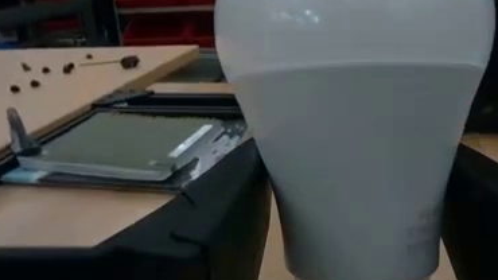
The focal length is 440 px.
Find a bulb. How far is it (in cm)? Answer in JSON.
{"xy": [356, 16], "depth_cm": 7.0}
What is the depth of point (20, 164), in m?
0.441
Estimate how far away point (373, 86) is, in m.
0.072
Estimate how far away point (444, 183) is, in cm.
8.7
